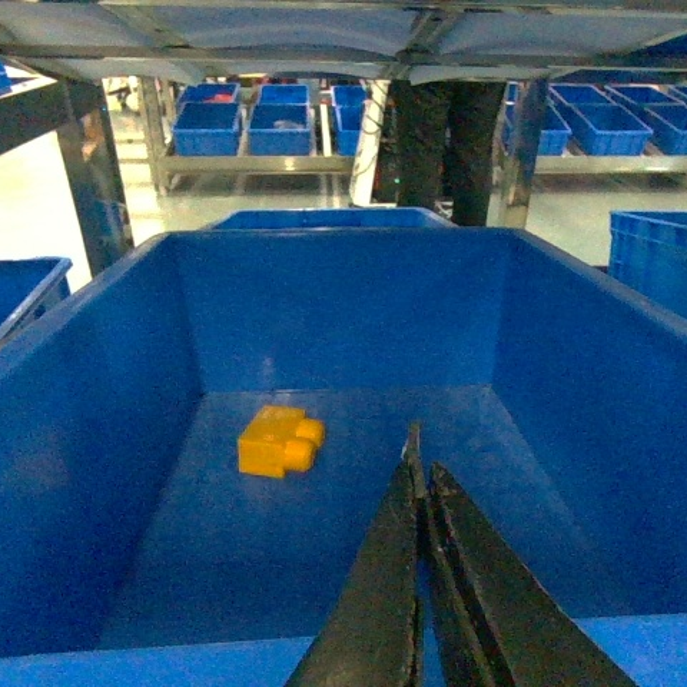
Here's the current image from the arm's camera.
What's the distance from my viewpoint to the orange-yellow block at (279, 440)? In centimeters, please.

45.9 centimeters

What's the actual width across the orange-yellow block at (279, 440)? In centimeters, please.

6.5 centimeters

